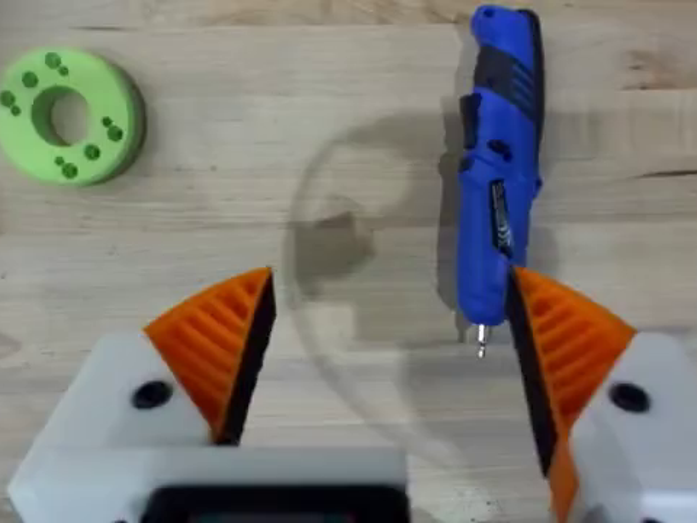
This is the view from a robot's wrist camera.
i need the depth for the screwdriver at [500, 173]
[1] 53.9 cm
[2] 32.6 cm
2

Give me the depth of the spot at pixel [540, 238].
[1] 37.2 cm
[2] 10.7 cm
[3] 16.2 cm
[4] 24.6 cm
1

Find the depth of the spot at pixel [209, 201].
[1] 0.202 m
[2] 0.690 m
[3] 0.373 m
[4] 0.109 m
3

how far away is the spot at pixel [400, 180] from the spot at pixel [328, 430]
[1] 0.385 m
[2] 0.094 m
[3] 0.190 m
3

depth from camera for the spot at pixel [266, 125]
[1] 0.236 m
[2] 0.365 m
2

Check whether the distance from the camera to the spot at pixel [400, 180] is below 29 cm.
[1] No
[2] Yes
1

